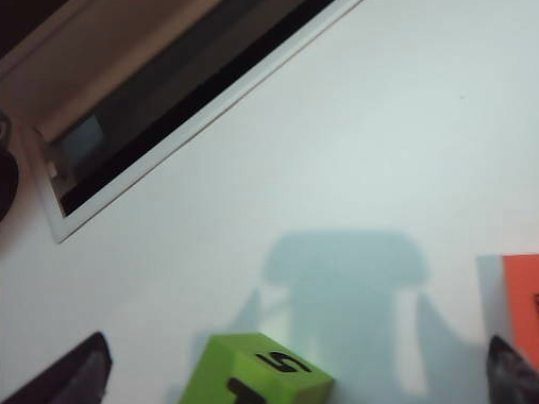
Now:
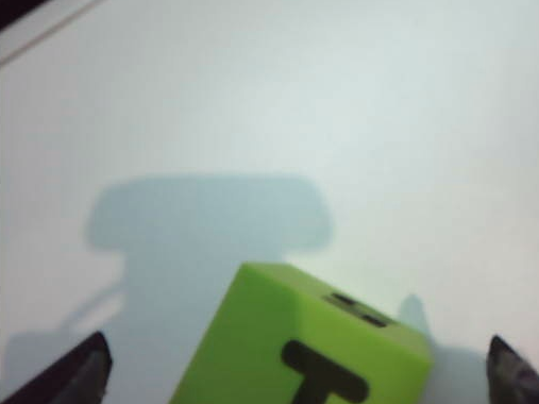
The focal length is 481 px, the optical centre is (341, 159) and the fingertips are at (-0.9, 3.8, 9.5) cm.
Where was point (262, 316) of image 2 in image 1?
[217, 364]
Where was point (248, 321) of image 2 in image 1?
[210, 367]
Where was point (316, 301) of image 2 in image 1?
[246, 358]
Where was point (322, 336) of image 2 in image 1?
[246, 376]
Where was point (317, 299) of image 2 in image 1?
[249, 357]
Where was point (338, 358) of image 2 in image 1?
[253, 388]
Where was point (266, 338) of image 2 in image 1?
[217, 377]
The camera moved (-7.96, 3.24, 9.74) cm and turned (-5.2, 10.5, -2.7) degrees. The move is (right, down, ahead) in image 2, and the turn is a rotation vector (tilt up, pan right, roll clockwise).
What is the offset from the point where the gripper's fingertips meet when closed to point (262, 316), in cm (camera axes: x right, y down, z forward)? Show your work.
Match in image 1: (217, 364)
Lens distortion: small
Without the rotation = (217, 364) rotated by (5.2, -10.5, 2.7) degrees = (114, 318)
Shift in x = 114 − 262 = -148 px
Pixels from centre = 114 − 341 = -227 px
Depth = (focal length × move right − pixels from centre × move ahead) ÷ shift = (481 × (-7.96) − (-227) × 9.74) ÷ (-148) = (-3828.76 − (-2210.98)) ÷ (-148) = -1617.78 ÷ (-148) = 10.9 cm
Right of the camera = (x − centre x) × depth ÷ focal length = (262 − 341) × 10.9 ÷ 481 = -1.8 cm
Down from the camera = (y − centre y) × depth ÷ focal length = (316 − 159) × 10.9 ÷ 481 = 3.6 cm
Offset = (right, down, depth) − fingertips = (-1.8, 3.6, 10.9) − (-0.9, 3.8, 9.5) = (-0.9, -0.2, 1.4) cm
Between the fingers? maybe
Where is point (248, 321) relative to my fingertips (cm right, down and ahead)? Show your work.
Match in image 1: (210, 367)
Lens distortion: small
Without the rotation = (210, 367) rotated by (5.2, -10.5, 2.7) degrees = (106, 321)
Shift in x = 106 − 248 = -142 px
Pixels from centre = 106 − 341 = -235 px
Depth = (focal length × move right − pixels from centre × move ahead) ÷ shift = (481 × (-7.96) − (-235) × 9.74) ÷ (-142) = (-3828.76 − (-2288.9)) ÷ (-142) = -1539.86 ÷ (-142) = 10.8 cm
Right of the camera = (x − centre x) × depth ÷ focal length = (248 − 341) × 10.8 ÷ 481 = -2.1 cm
Down from the camera = (y − centre y) × depth ÷ focal length = (321 − 159) × 10.8 ÷ 481 = 3.6 cm
Offset = (right, down, depth) − fingertips = (-2.1, 3.6, 10.8) − (-0.9, 3.8, 9.5) = (-1.2, -0.2, 1.3) cm
Between the fingers? maybe
